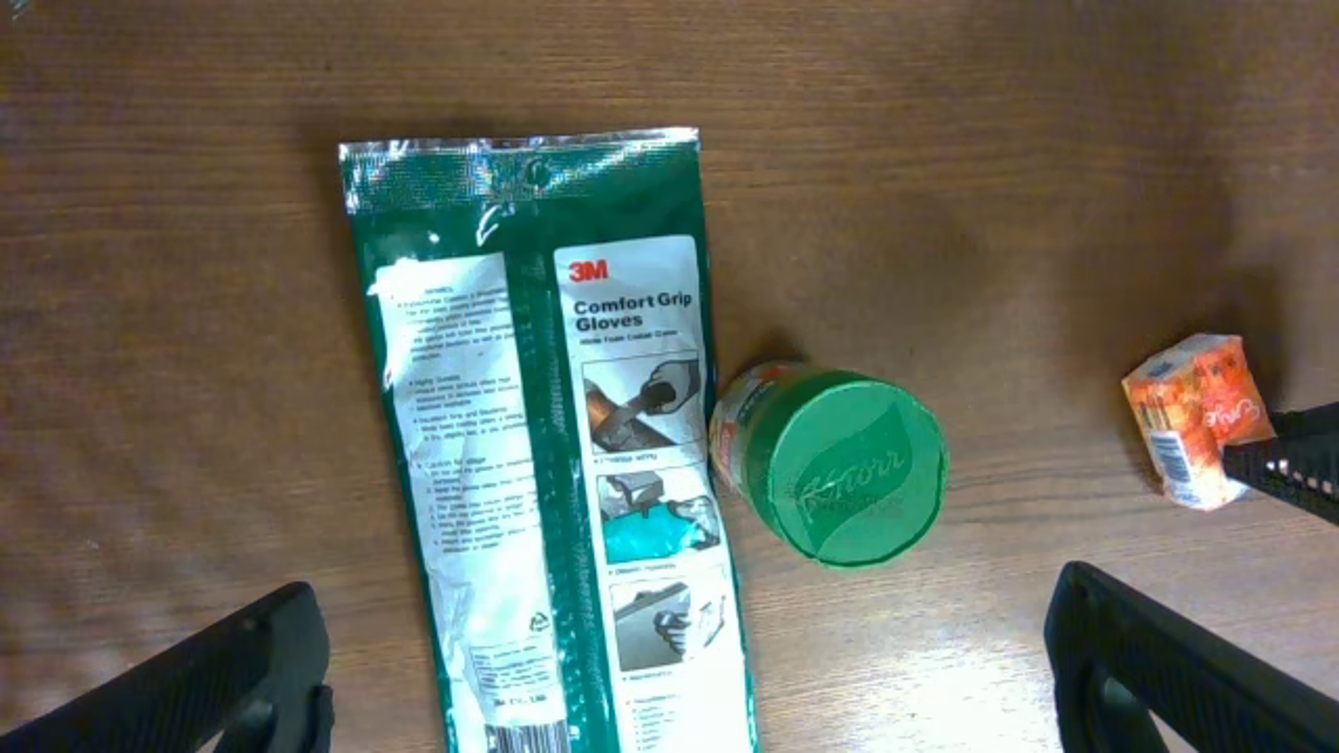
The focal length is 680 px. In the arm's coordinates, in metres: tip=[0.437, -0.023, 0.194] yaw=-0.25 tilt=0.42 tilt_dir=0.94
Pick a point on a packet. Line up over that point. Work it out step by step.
Packet: at (532, 237)
Where the gripper would land: (593, 428)
Gap right in the picture ≈ -0.025 m
Gap up in the picture ≈ 0.077 m
Picture right, in the arm's axes = (cos(yaw), sin(yaw)) = (cos(-0.25), sin(-0.25)) = (0.969, -0.247)
Picture up, in the arm's axes = (-sin(yaw), cos(yaw)) = (0.247, 0.969)
Move = gap right · picture right + gap up · picture up = -0.025 · (0.969, -0.247) + 0.077 · (0.247, 0.969) = (-0.005, 0.081) m
Target = tip + move = (0.437, -0.023) + (-0.005, 0.081) = (0.432, 0.058) m
Distance to move = √((-0.005)² + 0.081²) = 0.081 m
Lined up before moving (within 0.02 m)? 0.081 ≥ 0.02, so no
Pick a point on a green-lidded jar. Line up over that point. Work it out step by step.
Green-lidded jar: at (829, 448)
Where the gripper would land: (593, 428)
Gap right in the picture ≈ 0.074 m
Gap up in the picture ≈ 0.002 m
Picture right, in the arm's axes = (cos(yaw), sin(yaw)) = (cos(-0.25), sin(-0.25)) = (0.969, -0.247)
Picture up, in the arm's axes = (-sin(yaw), cos(yaw)) = (0.247, 0.969)
Move = gap right · picture right + gap up · picture up = 0.074 · (0.969, -0.247) + 0.002 · (0.247, 0.969) = (0.072, -0.016) m
Target = tip + move = (0.437, -0.023) + (0.072, -0.016) = (0.509, -0.039) m
Distance to move = √(0.072² + (-0.016)²) = 0.074 m
Lined up before moving (within 0.02 m)? 0.074 ≥ 0.02, so no
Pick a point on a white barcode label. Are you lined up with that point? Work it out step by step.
White barcode label: at (1164, 440)
Where the gripper would land: (593, 428)
Gap right in the picture ≈ 0.276 m
Gap up in the picture ≈ -0.010 m
Picture right, in the arm's axes = (cos(yaw), sin(yaw)) = (cos(-0.25), sin(-0.25)) = (0.969, -0.247)
Picture up, in the arm's axes = (-sin(yaw), cos(yaw)) = (0.247, 0.969)
Move = gap right · picture right + gap up · picture up = 0.276 · (0.969, -0.247) + (-0.010) · (0.247, 0.969) = (0.265, -0.078) m
Target = tip + move = (0.437, -0.023) + (0.265, -0.078) = (0.702, -0.101) m
Distance to move = √(0.265² + (-0.078)²) = 0.276 m
Lined up (within 0.02 m)? 0.276 ≥ 0.02, so no
